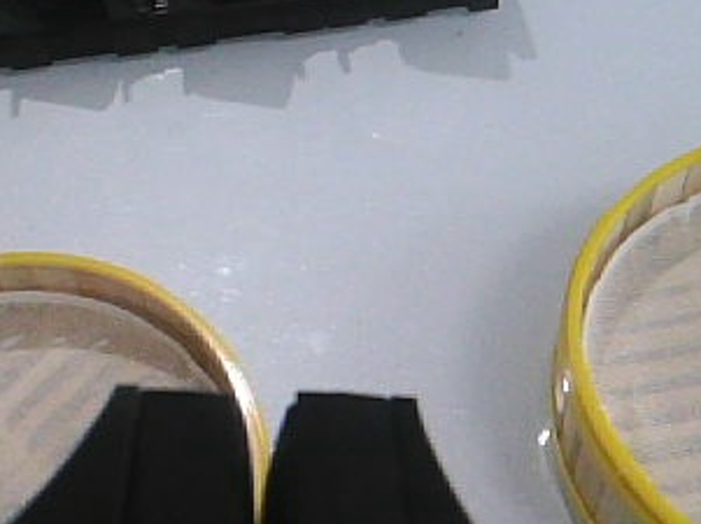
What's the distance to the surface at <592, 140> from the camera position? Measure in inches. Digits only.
23.1
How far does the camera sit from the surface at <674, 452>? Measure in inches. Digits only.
17.7
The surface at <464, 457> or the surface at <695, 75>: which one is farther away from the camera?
surface at <695, 75>
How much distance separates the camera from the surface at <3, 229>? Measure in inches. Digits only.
22.3
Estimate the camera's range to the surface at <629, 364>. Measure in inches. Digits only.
18.6
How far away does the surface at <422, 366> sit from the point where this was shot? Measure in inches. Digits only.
20.1
